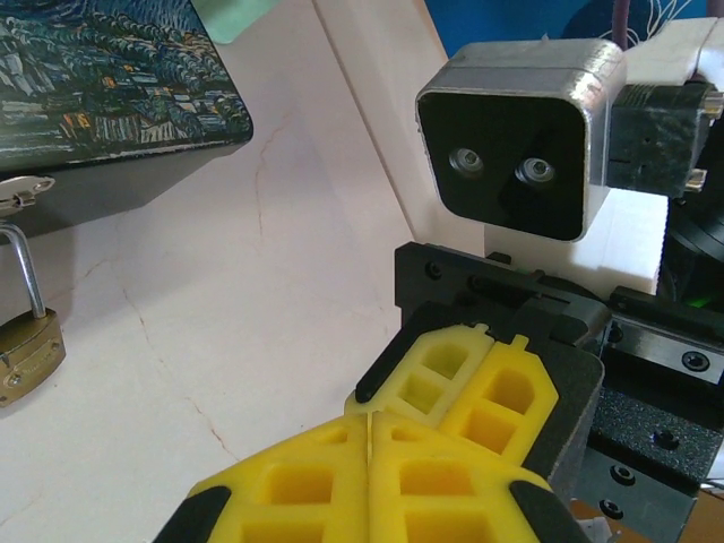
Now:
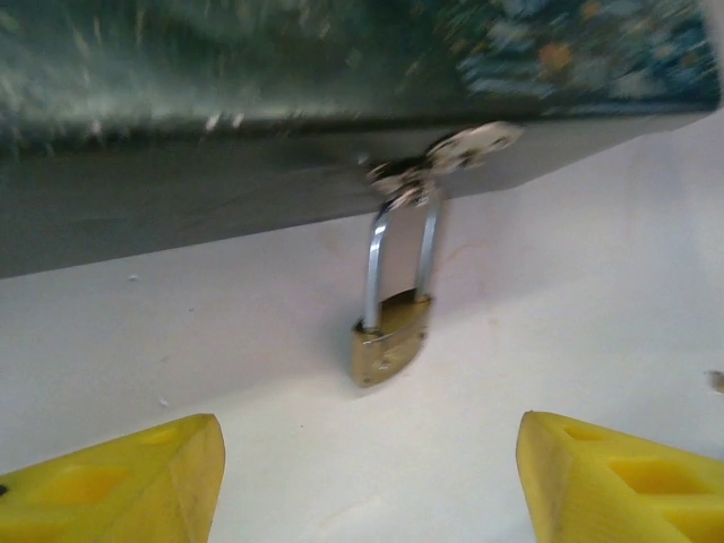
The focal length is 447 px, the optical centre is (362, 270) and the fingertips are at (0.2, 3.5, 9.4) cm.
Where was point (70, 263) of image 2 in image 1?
out of view
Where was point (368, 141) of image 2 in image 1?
out of view
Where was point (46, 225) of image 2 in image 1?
out of view
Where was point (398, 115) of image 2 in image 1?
out of view
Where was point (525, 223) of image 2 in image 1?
[160, 233]
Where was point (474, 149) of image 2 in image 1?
[23, 192]
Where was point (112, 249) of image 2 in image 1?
out of view
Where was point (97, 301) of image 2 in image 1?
out of view
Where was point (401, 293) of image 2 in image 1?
[22, 314]
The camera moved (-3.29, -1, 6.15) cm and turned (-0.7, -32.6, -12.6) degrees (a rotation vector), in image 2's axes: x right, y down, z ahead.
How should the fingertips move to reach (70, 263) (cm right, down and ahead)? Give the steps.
Same point in image 1: out of view, so can't triangulate
Depth by eye ≈ 11.2 cm
Right of the camera = (x − centre x) × depth ÷ focal length = (70 − 362) × 11.2 ÷ 447 = -7.3 cm
Down from the camera = (y − centre y) × depth ÷ focal length = (263 − 270) × 11.2 ÷ 447 = -0.2 cm
Offset = (right, down, depth) − fingertips = (-7.3, -0.2, 11.2) − (0.2, 3.5, 9.4) = (-7.5, -3.7, 1.8) cm
Between the fingers? no
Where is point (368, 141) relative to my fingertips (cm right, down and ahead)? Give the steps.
Same point in image 1: out of view, so can't triangulate
Depth by eye ≈ 8.0 cm
Right of the camera = (x − centre x) × depth ÷ focal length = (368 − 362) × 8.0 ÷ 447 = 0.1 cm
Down from the camera = (y − centre y) × depth ÷ focal length = (141 − 270) × 8.0 ÷ 447 = -2.3 cm
Offset = (right, down, depth) − fingertips = (0.1, -2.3, 8.0) − (0.2, 3.5, 9.4) = (-0.1, -5.8, -1.4) cm
Between the fingers? no
